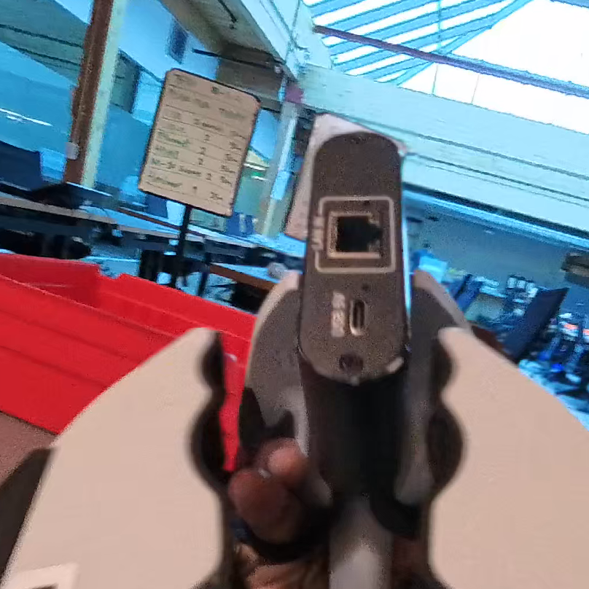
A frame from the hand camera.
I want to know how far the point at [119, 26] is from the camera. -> About 486.6 cm
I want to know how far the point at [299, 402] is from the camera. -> About 18.2 cm
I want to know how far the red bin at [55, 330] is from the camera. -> About 41.8 cm
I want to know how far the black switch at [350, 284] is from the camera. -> About 12.2 cm
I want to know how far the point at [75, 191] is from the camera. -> About 293.7 cm
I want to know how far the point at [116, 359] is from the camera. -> About 40.1 cm
